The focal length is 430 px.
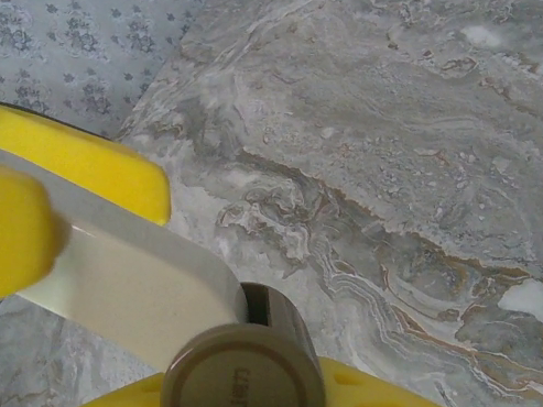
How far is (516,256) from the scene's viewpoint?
20.4cm

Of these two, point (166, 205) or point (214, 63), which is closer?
point (166, 205)

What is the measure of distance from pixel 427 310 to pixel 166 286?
180 mm

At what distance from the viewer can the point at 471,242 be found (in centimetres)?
21.9

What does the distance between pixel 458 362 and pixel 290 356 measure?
0.161 metres

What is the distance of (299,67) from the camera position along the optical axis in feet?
1.295

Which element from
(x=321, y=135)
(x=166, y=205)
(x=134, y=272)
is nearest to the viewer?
(x=134, y=272)

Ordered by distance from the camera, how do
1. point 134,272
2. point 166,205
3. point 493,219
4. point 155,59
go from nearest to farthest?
point 134,272
point 166,205
point 493,219
point 155,59

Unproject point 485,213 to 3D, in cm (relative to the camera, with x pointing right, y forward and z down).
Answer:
(10.8, 22.3, 0.5)

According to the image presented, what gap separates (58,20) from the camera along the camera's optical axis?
56.3 cm

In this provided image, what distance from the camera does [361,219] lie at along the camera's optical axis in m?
0.266

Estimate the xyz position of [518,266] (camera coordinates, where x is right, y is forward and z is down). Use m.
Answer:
(0.112, 0.201, 0.029)

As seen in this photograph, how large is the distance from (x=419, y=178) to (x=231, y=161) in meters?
0.176

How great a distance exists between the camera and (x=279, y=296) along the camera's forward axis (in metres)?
0.087

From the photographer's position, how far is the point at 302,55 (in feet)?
1.318

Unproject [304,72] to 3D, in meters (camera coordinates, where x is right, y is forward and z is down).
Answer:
(0.028, 0.387, -0.116)

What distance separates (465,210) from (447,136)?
0.053 meters

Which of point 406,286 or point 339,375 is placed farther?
point 406,286

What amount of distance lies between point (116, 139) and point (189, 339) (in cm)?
54.6

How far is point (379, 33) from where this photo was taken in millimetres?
351

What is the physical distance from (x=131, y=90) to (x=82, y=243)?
637 mm

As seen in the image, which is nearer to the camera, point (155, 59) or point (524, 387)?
point (524, 387)

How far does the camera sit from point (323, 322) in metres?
0.244
